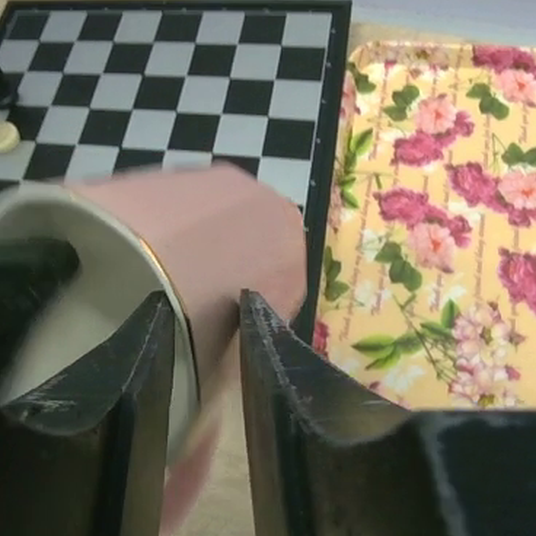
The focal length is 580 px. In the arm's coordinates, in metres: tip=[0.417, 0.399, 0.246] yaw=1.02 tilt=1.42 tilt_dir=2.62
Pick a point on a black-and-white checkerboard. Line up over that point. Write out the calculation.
Black-and-white checkerboard: at (171, 83)
Spot straight below the gripper: (204, 303)
Offset right in the picture ≈ -0.065 m
Offset up in the picture ≈ 0.274 m
Picture right, in the arm's axes = (cos(yaw), sin(yaw)) = (cos(1.02), sin(1.02)) = (0.523, 0.852)
Picture up, in the arm's axes = (-sin(yaw), cos(yaw)) = (-0.852, 0.523)
Move = offset right × picture right + offset up × picture up = -0.065 × (0.523, 0.852) + 0.274 × (-0.852, 0.523) = (-0.267, 0.088) m
New position = tip + move = (0.417, 0.399) + (-0.267, 0.088) = (0.150, 0.487) m
Length of the move = √((-0.267)² + 0.088²) = 0.281 m
Lined up before moving (within 0.02 m)? 0.281 ≥ 0.02, so no
